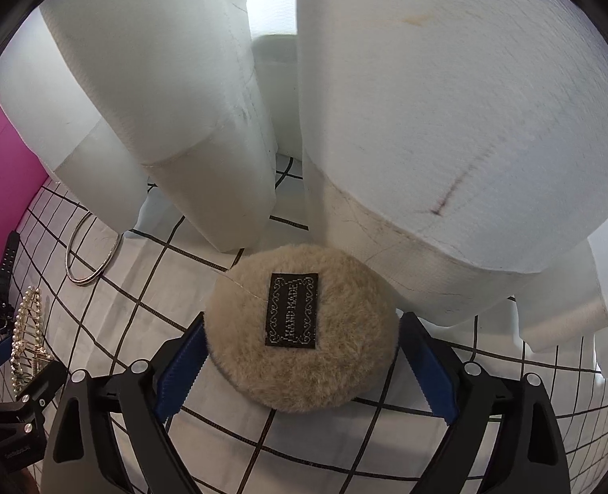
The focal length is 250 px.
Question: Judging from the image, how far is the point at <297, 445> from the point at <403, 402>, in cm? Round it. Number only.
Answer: 5

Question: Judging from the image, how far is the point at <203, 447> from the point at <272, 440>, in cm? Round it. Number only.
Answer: 4

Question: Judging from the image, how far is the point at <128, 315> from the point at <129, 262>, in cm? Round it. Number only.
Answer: 3

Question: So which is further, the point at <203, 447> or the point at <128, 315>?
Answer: point at <128, 315>

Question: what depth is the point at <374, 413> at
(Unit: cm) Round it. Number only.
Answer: 9

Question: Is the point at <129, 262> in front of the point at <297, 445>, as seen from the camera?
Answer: No.

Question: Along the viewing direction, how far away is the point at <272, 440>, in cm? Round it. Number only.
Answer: 9

